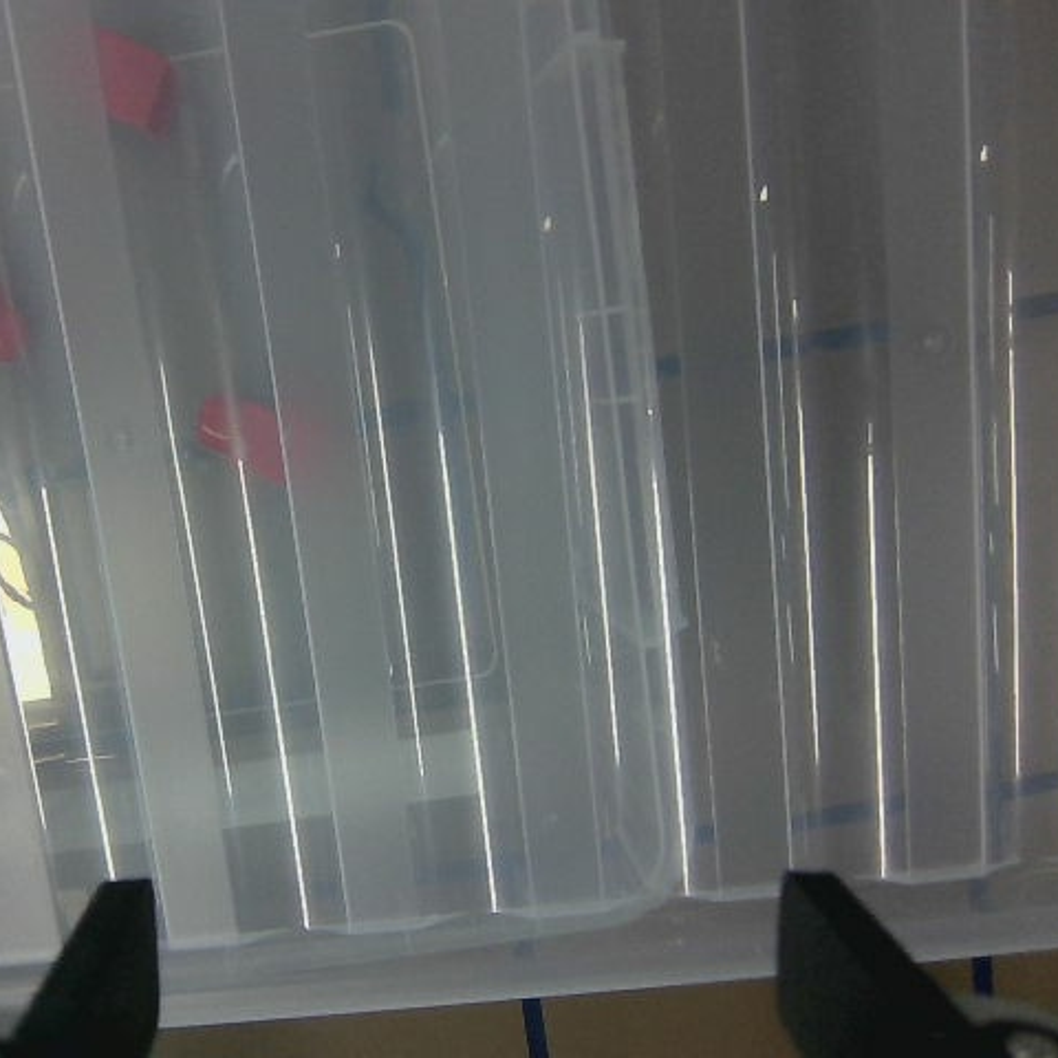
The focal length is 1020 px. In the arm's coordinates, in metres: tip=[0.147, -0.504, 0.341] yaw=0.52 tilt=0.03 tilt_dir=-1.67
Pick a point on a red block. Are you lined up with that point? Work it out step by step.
Red block: at (148, 109)
Where the gripper would land: (426, 565)
Error right in the image ≈ -0.104 m
Error up in the image ≈ 0.191 m
Image right, in the arm's axes = (cos(yaw), sin(yaw)) = (cos(0.52), sin(0.52)) = (0.868, 0.497)
Image up, in the arm's axes = (-sin(yaw), cos(yaw)) = (-0.497, 0.868)
Move = error right × image right + error up × image up = -0.104 × (0.868, 0.497) + 0.191 × (-0.497, 0.868) = (-0.185, 0.114) m
Target = tip + move = (0.147, -0.504) + (-0.185, 0.114) = (-0.038, -0.390) m
Length of the move = √((-0.185)² + 0.114²) = 0.217 m
Lined up (within 0.02 m)? 0.217 ≥ 0.02, so no
